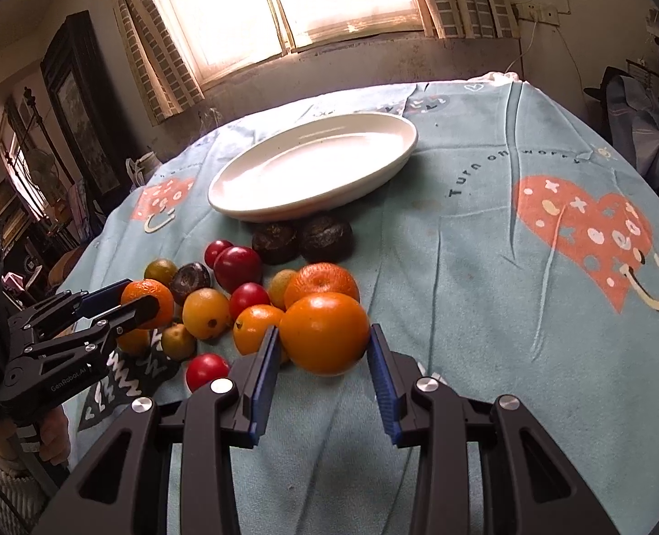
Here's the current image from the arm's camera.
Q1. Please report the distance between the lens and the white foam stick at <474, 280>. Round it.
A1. Can't see any white foam stick

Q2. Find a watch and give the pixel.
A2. No watch in this image

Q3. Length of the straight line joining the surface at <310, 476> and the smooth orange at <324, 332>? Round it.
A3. 8 cm

